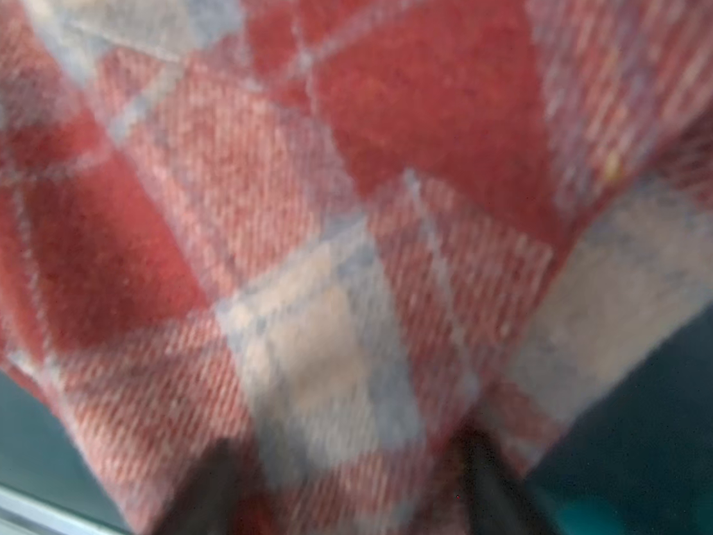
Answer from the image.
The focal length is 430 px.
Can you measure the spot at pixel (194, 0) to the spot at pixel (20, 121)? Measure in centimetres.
I get 5.5 centimetres.
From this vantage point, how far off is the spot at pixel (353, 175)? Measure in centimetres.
Its depth is about 8.2 centimetres.
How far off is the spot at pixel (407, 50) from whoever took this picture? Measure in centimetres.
The depth is 6.9 centimetres.
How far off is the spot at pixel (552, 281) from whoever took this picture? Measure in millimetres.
Approximately 82 millimetres.
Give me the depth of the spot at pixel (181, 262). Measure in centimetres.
Somewhere near 10.1 centimetres.
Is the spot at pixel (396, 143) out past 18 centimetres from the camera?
no
